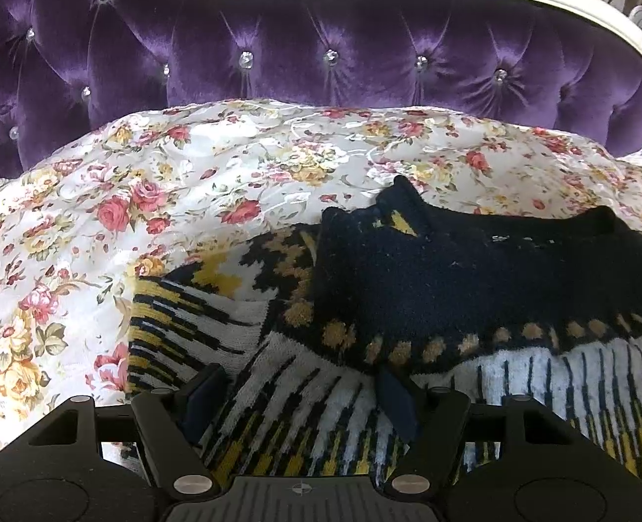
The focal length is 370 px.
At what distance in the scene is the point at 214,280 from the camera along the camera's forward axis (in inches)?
6.84

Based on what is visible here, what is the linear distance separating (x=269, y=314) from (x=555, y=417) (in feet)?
0.373

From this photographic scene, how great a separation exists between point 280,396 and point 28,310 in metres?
0.134

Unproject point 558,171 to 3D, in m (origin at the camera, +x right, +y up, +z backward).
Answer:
(0.229, 0.090, -0.294)

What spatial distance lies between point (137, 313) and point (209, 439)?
0.070 metres

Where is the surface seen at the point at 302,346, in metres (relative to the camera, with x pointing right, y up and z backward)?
(-0.007, -0.033, -0.138)

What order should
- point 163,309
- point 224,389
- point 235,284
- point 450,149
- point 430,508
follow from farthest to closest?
point 450,149 > point 235,284 > point 163,309 > point 224,389 > point 430,508

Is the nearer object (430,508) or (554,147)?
(430,508)

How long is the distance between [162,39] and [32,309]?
327mm

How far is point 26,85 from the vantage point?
0.288 meters

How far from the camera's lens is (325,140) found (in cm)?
29.3

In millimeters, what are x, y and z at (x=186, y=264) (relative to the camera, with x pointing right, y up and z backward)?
(-69, -1, -180)

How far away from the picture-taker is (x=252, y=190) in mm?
241

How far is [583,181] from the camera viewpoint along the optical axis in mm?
287

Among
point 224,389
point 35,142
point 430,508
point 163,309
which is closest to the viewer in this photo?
point 430,508

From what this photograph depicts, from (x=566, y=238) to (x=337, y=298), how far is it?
0.175 metres

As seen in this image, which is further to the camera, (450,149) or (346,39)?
(346,39)

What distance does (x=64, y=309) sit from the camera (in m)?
0.158

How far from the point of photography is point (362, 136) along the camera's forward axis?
0.997 ft

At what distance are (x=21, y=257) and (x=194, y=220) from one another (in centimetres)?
13.4

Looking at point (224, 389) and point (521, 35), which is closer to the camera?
point (224, 389)

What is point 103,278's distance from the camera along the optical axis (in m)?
0.181

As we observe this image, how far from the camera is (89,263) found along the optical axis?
17.5cm
